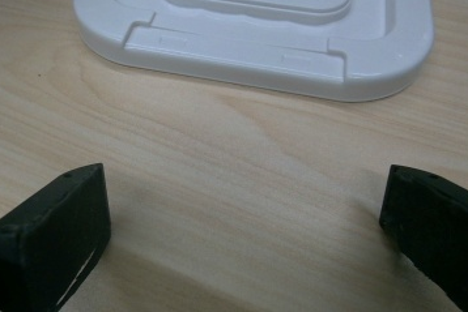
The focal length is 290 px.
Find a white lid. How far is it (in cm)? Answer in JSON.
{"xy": [336, 48], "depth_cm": 11.8}
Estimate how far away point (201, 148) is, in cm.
11.0
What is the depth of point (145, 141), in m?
0.112
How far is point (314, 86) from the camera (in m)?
0.118
